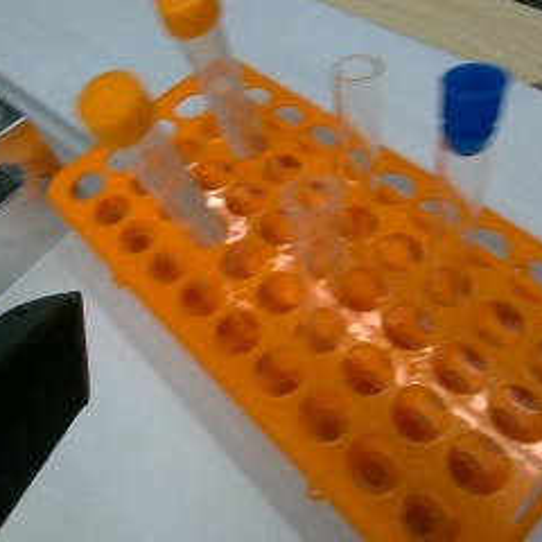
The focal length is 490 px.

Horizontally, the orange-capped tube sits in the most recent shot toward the left.
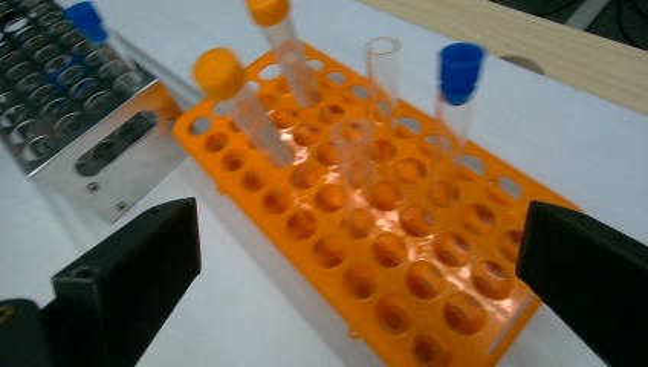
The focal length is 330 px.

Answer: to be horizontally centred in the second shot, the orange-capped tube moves right.
